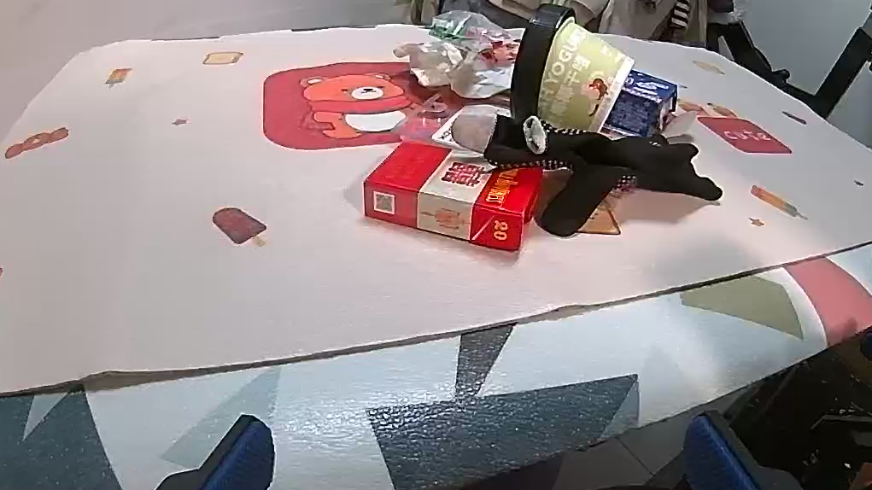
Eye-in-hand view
**Question:** between the blue box seen at (646, 102) and the red box seen at (428, 188) which is further from camera
**Answer:** blue box

**Question:** Measure the red box seen at (428, 188) for me, longest side. I need it in m.
**Answer:** 0.089

